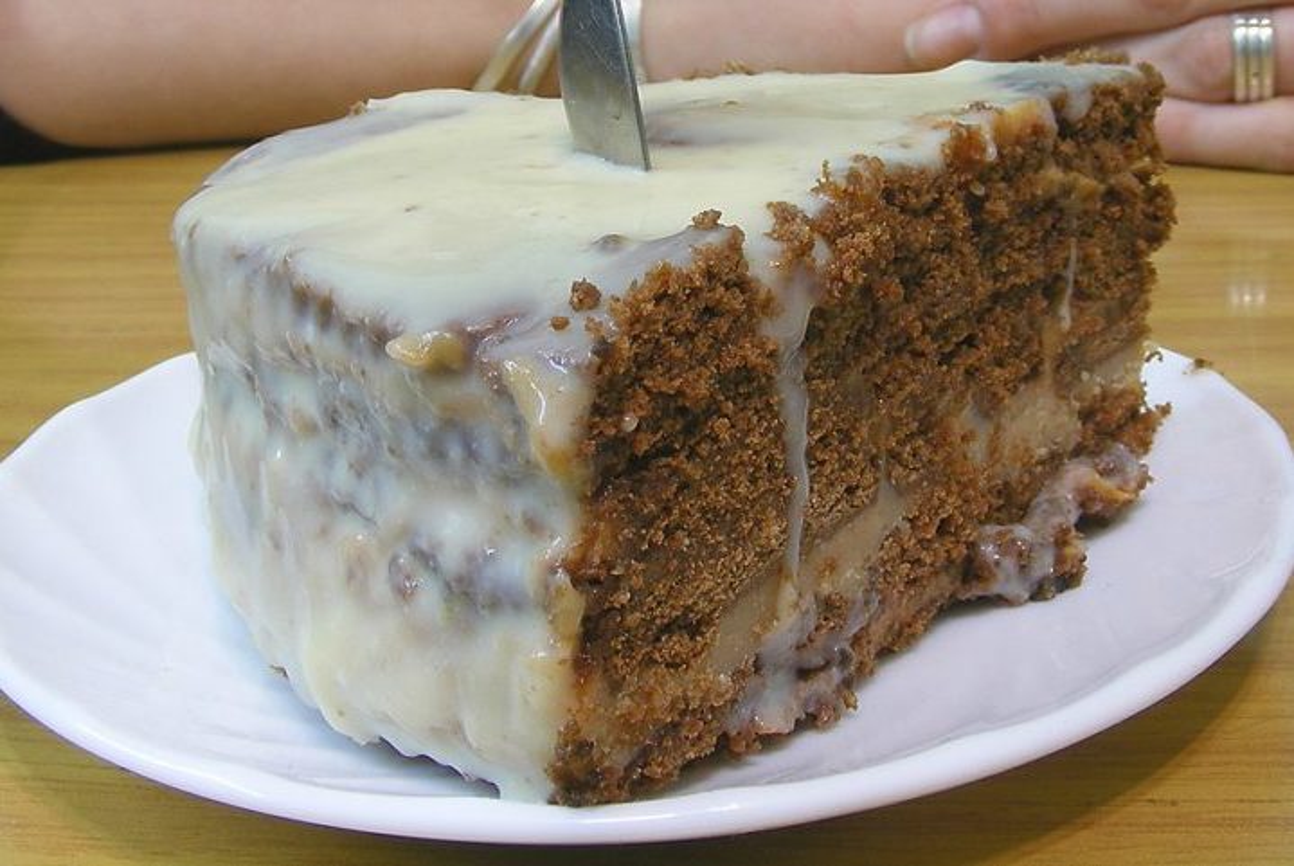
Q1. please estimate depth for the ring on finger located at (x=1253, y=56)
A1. Approximately 19.3 inches.

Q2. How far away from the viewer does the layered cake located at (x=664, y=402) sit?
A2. Approximately 9.2 inches.

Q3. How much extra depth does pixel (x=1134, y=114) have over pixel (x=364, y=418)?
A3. Approximately 2.4 inches.

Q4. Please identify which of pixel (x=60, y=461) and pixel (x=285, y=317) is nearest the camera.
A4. Pixel (x=285, y=317).

